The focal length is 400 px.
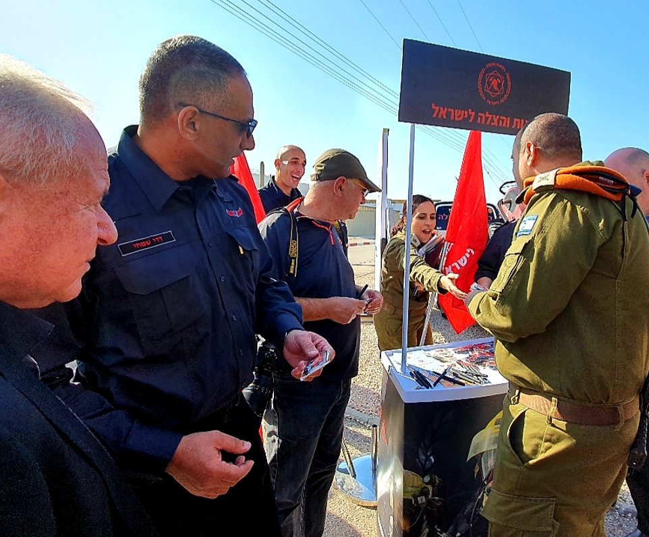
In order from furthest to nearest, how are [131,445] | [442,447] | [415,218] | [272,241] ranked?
[415,218] → [272,241] → [442,447] → [131,445]

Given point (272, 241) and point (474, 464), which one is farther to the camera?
point (272, 241)

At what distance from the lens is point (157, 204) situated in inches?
54.6

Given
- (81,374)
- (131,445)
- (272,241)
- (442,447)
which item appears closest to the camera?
(131,445)

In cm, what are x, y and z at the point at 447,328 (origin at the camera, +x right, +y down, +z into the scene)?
(226, 108, 727)

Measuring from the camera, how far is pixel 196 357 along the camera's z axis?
4.53ft

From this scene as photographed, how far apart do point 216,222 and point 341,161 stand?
3.79ft

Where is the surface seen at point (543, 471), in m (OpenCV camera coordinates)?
(0.83, 0.76, 1.51)

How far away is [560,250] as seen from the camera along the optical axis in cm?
144

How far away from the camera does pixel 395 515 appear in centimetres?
200

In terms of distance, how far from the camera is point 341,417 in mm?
2464

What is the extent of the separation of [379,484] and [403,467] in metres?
0.68

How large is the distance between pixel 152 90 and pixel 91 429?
1132 mm

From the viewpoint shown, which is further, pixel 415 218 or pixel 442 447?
pixel 415 218

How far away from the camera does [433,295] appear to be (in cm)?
308

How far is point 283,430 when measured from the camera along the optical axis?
2203 mm

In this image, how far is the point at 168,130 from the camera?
4.70 ft

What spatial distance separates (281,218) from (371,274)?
10.4 m

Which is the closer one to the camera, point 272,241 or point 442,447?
point 442,447

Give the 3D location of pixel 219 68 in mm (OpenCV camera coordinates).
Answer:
(-388, -744, 1456)

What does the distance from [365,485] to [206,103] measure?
2.84 m

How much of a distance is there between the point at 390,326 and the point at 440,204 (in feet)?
9.04

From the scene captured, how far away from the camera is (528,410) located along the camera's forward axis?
159 cm
